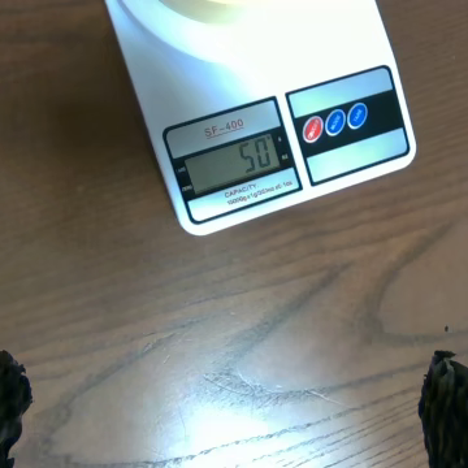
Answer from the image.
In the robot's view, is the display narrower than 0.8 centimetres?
no
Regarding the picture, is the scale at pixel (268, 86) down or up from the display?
up
